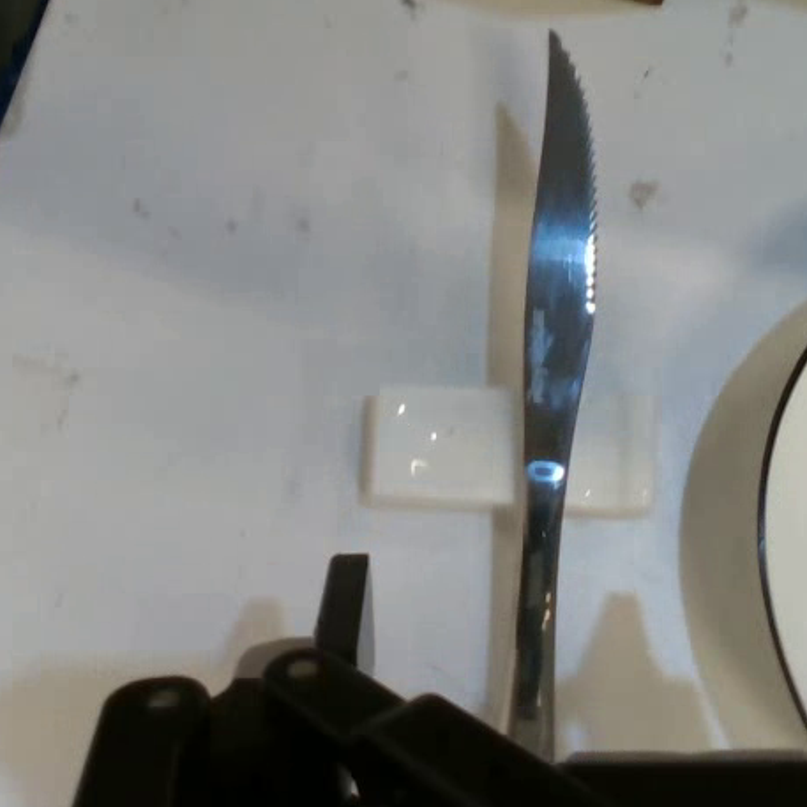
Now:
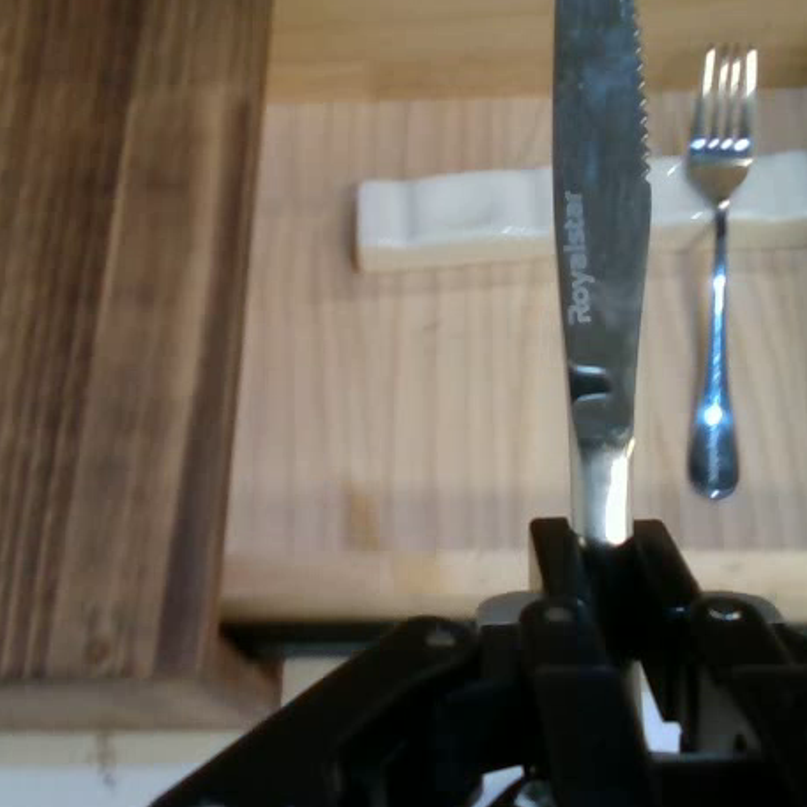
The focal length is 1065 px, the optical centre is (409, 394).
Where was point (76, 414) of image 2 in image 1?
out of view
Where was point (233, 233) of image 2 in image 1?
out of view
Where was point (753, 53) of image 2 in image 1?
out of view
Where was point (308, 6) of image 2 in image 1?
out of view
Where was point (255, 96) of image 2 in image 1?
out of view
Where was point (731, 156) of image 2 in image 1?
out of view
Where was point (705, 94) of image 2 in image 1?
out of view
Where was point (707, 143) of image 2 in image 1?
out of view
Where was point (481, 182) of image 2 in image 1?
out of view
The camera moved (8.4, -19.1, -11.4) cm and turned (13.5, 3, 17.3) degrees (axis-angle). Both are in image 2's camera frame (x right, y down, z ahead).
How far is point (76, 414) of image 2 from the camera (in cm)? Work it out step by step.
Match in image 1: out of view, so can't triangulate
Estimated depth ≈ 36.2 cm
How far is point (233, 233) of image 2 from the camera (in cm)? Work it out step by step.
Match in image 1: out of view, so can't triangulate
Estimated depth ≈ 39.1 cm
